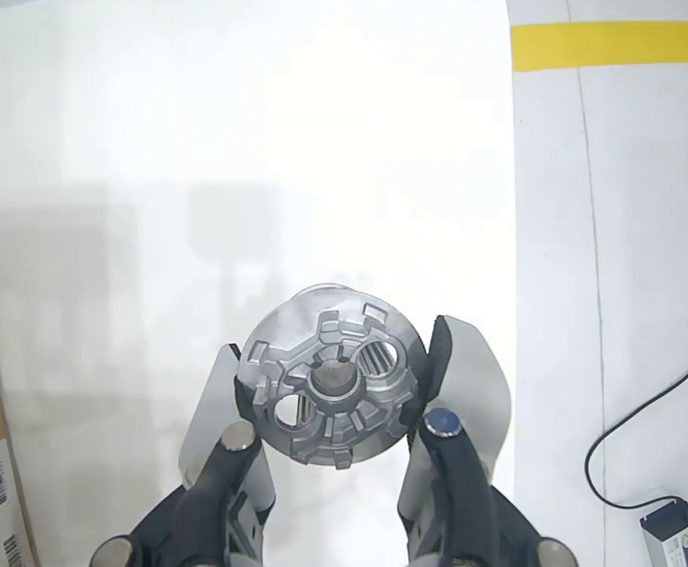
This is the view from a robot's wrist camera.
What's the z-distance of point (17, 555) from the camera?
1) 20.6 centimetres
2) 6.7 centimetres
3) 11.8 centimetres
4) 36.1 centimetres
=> 1
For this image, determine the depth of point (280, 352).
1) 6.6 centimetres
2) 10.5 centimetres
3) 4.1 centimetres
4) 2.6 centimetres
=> 2
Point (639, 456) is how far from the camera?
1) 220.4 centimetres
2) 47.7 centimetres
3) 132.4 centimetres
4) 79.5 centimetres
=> 4
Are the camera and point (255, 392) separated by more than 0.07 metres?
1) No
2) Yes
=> 2
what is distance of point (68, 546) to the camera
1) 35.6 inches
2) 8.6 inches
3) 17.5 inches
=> 2
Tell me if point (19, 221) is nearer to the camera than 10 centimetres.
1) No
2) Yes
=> 1
